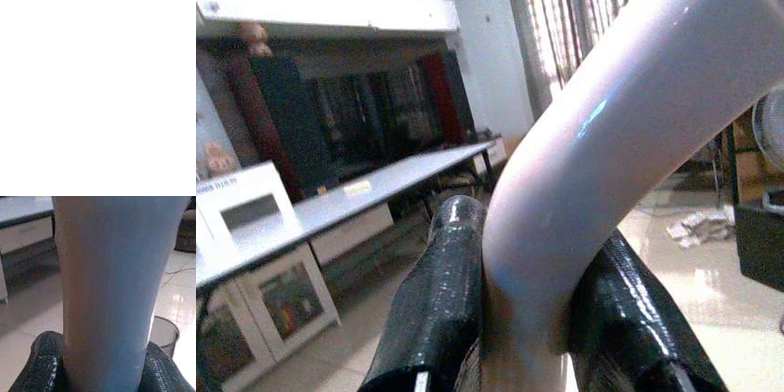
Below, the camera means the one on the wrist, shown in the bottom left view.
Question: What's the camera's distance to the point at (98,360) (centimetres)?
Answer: The point at (98,360) lies at roughly 6.1 centimetres from the camera.

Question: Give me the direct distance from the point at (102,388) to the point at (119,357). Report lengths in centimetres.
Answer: The vector from the point at (102,388) to the point at (119,357) has a length of 0.9 centimetres.

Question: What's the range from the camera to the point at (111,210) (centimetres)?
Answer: From where the picture was taken, the point at (111,210) is about 7.5 centimetres away.

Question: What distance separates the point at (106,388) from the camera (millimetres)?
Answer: Measured from the camera, the point at (106,388) is 64 millimetres away.

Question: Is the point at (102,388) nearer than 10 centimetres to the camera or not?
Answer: yes

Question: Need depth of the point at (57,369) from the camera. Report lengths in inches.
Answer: The point at (57,369) lies at roughly 2.5 inches from the camera.

